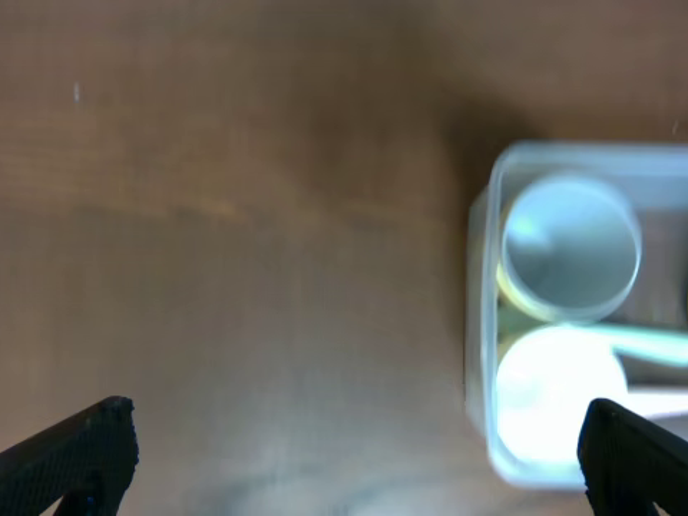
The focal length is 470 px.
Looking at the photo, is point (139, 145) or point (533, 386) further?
point (139, 145)

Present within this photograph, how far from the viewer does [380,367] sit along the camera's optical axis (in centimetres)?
34.7

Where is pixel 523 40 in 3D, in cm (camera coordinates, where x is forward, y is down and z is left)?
(37.0, -17.5, -14.5)

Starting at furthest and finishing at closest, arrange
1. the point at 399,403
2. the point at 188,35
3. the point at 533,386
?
the point at 188,35, the point at 399,403, the point at 533,386

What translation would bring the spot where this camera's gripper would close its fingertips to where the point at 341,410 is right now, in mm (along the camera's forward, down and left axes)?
(248, 79, 2)

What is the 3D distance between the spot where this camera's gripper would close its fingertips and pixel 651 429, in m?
0.055

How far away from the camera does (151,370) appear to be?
346mm

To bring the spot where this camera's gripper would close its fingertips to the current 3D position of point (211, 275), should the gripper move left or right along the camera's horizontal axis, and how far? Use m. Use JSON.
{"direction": "left", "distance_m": 0.100}

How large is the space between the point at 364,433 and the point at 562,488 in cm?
15.2

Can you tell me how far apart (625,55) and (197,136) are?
1.144ft

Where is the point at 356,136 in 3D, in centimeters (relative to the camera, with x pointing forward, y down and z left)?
(36.3, -9.4, -1.0)

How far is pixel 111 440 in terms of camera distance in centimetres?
8.8

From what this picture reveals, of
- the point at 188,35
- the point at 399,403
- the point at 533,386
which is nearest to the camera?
the point at 533,386

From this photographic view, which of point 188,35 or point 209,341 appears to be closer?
point 209,341

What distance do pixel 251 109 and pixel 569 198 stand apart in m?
0.240

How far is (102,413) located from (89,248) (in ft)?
1.014

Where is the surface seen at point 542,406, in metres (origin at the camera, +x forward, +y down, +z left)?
(0.254, 0.082, -0.110)

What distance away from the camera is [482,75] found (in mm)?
367

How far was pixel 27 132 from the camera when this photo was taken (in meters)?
0.363

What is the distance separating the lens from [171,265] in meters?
0.353

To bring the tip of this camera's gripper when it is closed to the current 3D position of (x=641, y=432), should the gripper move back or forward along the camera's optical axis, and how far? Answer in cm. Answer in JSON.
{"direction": "back", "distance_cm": 1.9}

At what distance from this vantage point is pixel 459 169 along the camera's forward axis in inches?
14.19

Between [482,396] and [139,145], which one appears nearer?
[482,396]

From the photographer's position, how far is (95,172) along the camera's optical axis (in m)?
0.360

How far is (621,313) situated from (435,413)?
162 millimetres

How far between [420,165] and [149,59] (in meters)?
0.230

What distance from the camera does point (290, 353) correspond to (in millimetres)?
347
